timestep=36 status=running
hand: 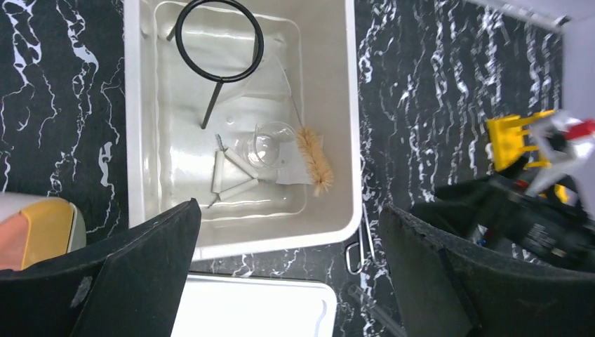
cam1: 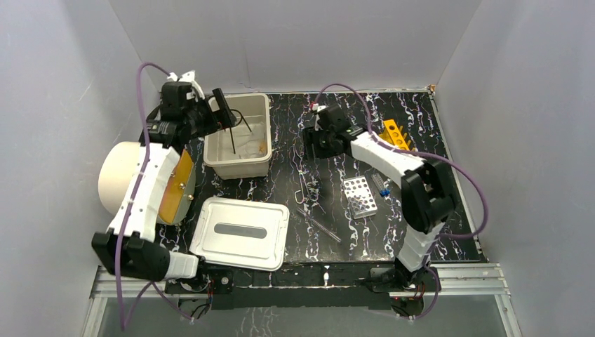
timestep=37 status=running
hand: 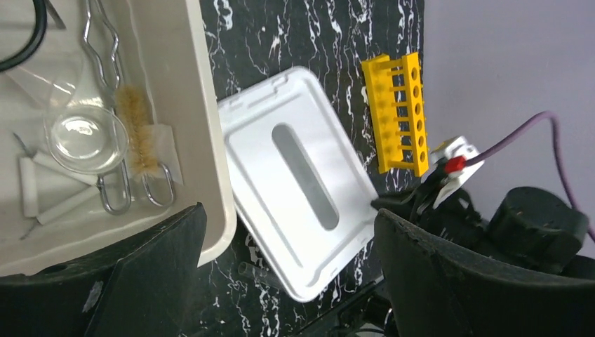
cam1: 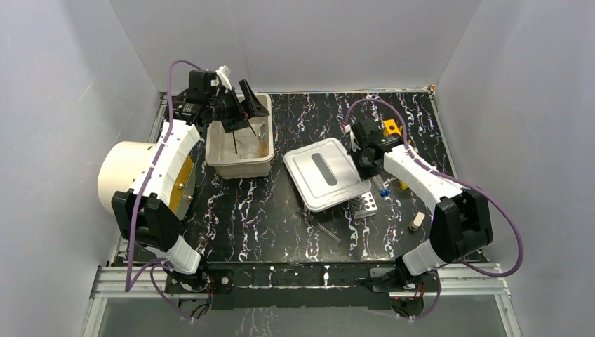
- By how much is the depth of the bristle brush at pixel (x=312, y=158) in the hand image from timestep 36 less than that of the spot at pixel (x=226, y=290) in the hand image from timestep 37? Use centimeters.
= 9.8
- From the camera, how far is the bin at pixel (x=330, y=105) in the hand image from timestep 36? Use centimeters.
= 34.3
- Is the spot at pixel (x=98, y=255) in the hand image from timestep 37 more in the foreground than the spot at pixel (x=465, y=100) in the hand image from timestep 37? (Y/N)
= Y
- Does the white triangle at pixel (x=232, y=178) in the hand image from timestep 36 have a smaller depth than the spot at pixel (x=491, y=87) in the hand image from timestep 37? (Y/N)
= Y
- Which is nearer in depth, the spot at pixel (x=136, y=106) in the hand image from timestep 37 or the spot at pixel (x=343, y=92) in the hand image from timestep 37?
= spot at pixel (x=136, y=106) in the hand image from timestep 37
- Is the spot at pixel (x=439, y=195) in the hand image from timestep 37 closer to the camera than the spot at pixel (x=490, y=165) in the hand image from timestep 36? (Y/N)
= Y
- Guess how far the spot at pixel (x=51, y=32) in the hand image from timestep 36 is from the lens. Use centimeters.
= 33.9
